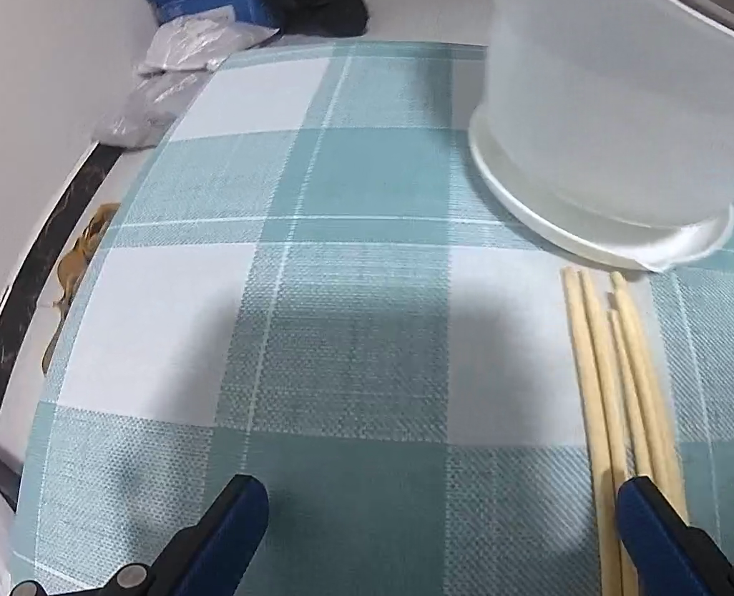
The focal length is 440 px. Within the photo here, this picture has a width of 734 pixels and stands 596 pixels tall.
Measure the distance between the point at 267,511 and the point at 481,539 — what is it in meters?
0.057

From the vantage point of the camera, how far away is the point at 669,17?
0.062m

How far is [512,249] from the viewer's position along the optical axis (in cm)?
14.8

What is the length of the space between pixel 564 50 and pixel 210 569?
0.141m

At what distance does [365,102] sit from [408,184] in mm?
66

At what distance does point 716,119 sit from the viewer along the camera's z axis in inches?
3.04

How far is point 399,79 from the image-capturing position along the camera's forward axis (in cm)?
21.5

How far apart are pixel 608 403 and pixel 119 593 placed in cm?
13.3

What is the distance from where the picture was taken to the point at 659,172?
100 millimetres

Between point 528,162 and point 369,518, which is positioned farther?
point 528,162

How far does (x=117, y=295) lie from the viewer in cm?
15.8

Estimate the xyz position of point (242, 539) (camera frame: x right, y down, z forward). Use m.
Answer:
(-0.031, 0.055, 0.090)

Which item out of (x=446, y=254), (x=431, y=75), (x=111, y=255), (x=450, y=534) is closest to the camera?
(x=450, y=534)

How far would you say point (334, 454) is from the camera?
4.63 inches

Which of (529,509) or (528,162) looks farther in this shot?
(528,162)

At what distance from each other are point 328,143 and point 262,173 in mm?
32

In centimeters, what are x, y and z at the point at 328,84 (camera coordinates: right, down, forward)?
(-2.5, -11.5, 21.8)

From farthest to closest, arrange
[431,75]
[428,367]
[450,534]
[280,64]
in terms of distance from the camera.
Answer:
[280,64]
[431,75]
[428,367]
[450,534]

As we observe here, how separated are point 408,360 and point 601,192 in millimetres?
78

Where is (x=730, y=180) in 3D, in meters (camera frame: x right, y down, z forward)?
(0.106, -0.041, 0.097)

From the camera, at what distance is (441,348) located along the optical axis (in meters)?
0.131

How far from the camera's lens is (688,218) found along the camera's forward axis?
11.3 cm

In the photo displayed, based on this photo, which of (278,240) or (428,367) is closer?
(428,367)
